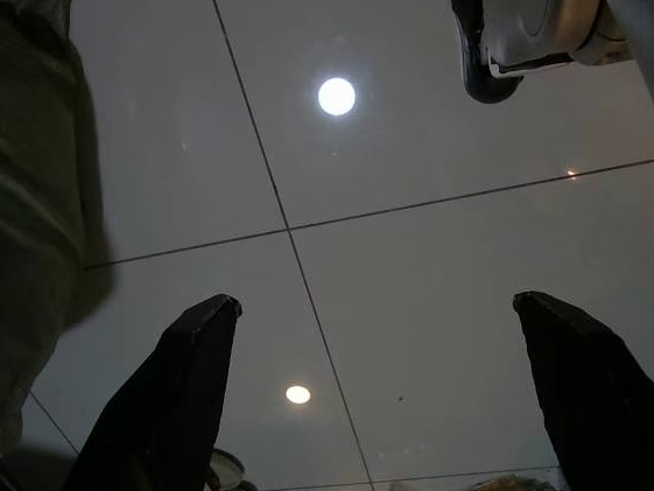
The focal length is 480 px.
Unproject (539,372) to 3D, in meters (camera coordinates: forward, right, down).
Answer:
(0.100, 0.046, 0.027)

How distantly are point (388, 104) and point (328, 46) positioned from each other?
10.1cm

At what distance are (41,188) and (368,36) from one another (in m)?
0.423

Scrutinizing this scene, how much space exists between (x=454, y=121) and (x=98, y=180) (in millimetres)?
497

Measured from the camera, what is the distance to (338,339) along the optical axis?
782mm

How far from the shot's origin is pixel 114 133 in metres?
0.641

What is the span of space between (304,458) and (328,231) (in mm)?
505

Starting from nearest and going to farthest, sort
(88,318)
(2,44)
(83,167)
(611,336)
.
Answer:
(611,336) < (2,44) < (83,167) < (88,318)

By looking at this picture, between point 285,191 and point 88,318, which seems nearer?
point 285,191

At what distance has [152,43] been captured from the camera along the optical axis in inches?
22.84

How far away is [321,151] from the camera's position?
2.055 feet

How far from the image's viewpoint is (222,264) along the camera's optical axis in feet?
2.382

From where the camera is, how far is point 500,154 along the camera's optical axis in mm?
601

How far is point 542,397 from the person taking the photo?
98 millimetres

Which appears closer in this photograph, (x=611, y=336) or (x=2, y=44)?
(x=611, y=336)

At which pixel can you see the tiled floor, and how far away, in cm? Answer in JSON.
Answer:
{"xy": [434, 259], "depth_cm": 68.7}

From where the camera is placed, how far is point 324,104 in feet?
1.960

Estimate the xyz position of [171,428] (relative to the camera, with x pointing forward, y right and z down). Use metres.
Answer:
(0.071, -0.023, 0.027)
